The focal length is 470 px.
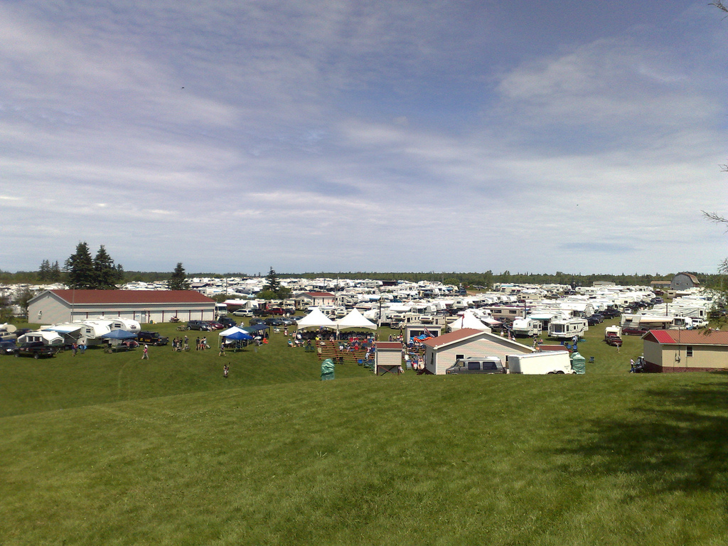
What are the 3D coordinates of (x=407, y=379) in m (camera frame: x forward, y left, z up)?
(23.81, -2.20, -5.39)

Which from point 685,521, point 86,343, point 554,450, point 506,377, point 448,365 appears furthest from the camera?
point 86,343

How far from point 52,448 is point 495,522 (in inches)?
656

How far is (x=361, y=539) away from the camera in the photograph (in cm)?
953

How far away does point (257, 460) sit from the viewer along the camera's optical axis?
1449 cm

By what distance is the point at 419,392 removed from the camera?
20109 millimetres

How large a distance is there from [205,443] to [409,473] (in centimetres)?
801

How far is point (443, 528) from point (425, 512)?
839 mm

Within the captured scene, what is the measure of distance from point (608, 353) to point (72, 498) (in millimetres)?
48811

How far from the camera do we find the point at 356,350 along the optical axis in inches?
2004

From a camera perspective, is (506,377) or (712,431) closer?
(712,431)

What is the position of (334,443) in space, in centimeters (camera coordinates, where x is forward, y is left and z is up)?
(1493, 93, -540)

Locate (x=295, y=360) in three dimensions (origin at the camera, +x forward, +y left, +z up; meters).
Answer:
(45.88, 6.66, -8.53)

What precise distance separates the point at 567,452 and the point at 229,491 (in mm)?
8820

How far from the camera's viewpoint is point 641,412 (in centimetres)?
1384

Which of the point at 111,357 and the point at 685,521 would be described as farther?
the point at 111,357

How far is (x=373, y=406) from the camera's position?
725 inches

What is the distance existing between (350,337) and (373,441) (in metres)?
44.5

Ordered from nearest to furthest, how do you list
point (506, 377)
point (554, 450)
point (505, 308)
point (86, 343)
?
point (554, 450)
point (506, 377)
point (86, 343)
point (505, 308)

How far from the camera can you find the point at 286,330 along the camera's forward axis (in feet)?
214

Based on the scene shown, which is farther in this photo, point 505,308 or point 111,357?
point 505,308

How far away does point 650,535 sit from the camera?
7.83m

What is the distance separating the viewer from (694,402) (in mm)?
14094
